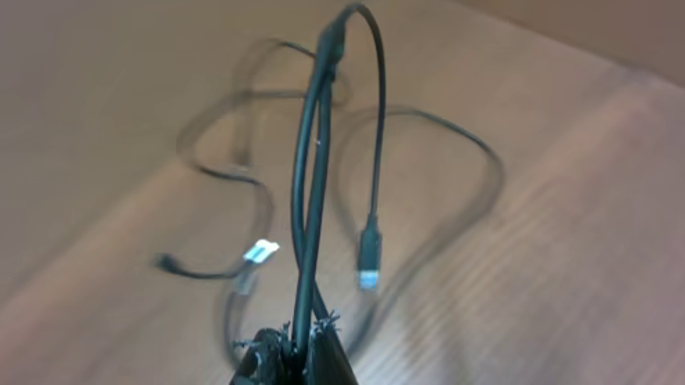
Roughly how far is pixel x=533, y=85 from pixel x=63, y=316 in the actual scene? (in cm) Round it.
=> 61 cm.
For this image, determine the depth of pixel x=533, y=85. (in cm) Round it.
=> 55 cm.
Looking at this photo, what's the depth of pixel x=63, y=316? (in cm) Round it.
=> 49 cm.
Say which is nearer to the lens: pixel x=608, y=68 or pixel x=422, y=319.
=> Pixel x=422, y=319.
